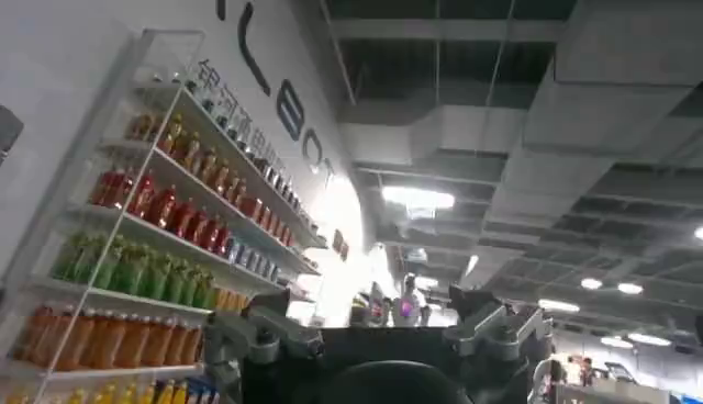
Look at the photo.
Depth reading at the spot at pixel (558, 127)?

Its depth is about 4.06m.

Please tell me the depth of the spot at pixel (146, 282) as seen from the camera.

It's about 1.78m away.

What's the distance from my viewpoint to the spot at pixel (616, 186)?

It's about 5.28m away.

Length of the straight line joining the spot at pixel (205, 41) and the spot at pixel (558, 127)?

roughly 3.68m

